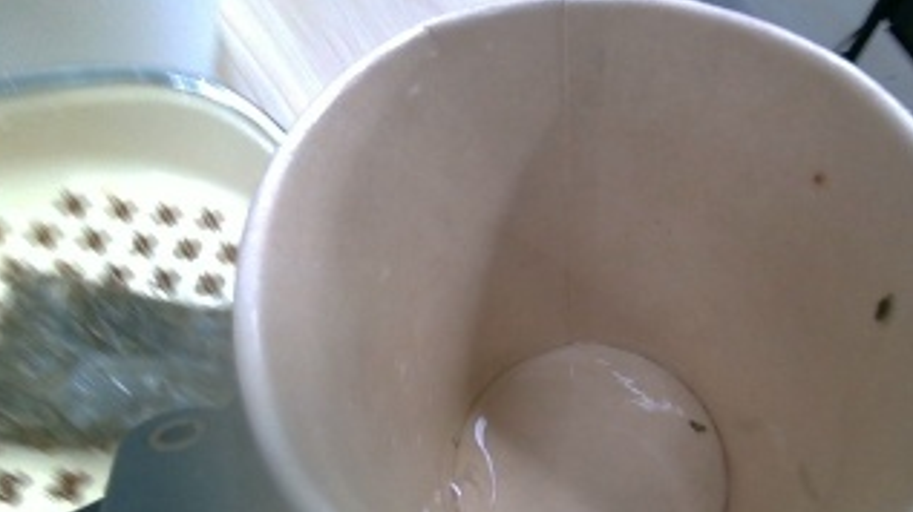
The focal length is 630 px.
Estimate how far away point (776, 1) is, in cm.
149.5
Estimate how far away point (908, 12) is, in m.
0.763
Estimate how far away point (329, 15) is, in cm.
38.5
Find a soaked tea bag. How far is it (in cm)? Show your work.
Pixel: (102, 358)
Edges: (97, 286), (97, 444)
Apparent span = 444 − 286 = 158 px
Actual span ≈ 3.7 cm
Depth = focal length × actual span / apparent span = 630 × 3.7 / 158 = 14.8 cm
